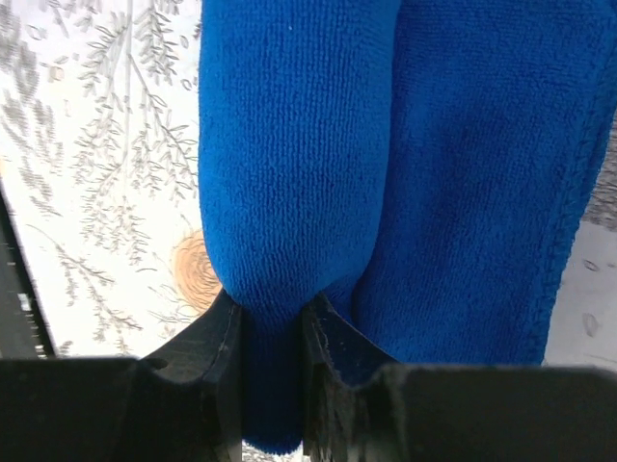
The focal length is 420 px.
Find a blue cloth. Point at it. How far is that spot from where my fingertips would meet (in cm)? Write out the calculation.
Where the fingertips would meet: pixel (274, 284), depth ~ 14.9 cm
Blue cloth: pixel (407, 115), depth ~ 12.8 cm
Ahead = object depth - fingertip depth = 12.8 - 14.9 = -2.1 cm
Right of the fingertips ~ 4.1 cm
Down from the fingertips ~ -5.4 cm
Total distance = sqrt(ahead**2 + right**2 + down**2) = sqrt((-2.1)**2 + 4.1**2 + (-5.4)**2) = 7.1 cm
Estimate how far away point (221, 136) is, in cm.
10.9
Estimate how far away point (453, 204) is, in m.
0.13
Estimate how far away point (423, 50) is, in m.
0.12
